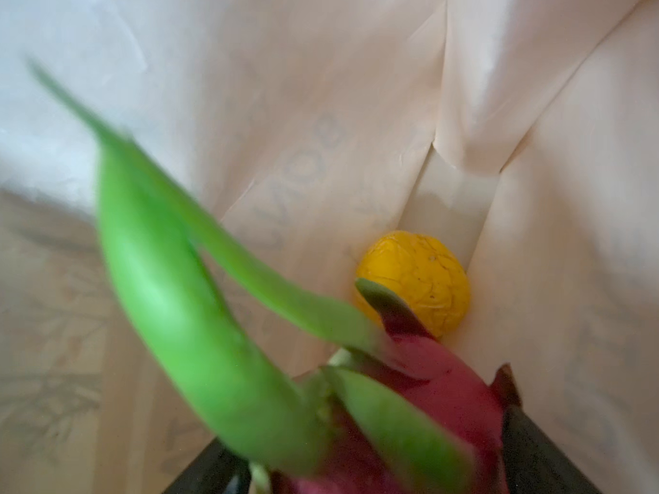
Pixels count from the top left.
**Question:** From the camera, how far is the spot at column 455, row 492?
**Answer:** Depth: 0.076 meters.

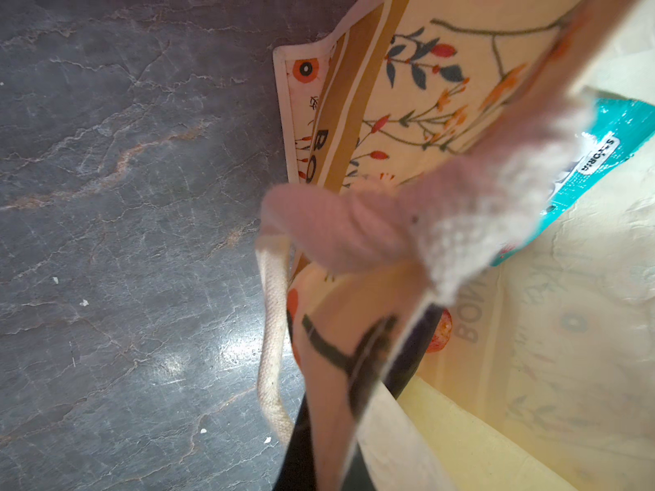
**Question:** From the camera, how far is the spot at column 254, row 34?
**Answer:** Depth: 0.257 meters.

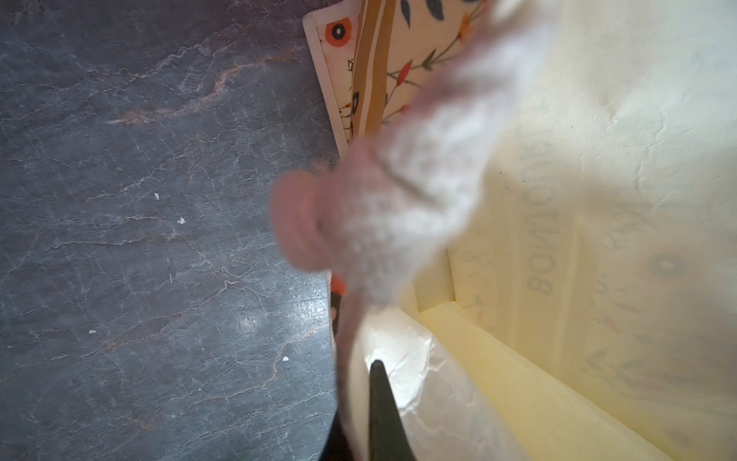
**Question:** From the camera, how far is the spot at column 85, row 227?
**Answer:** Depth: 0.237 meters.

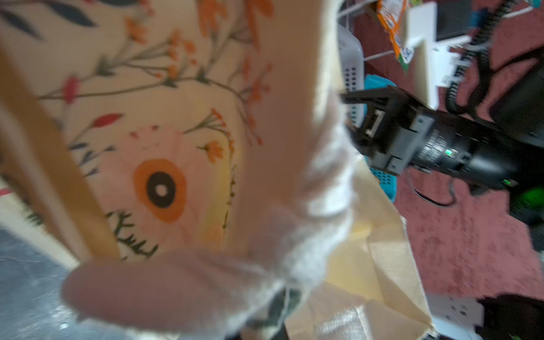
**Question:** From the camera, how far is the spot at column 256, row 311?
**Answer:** Depth: 0.067 meters.

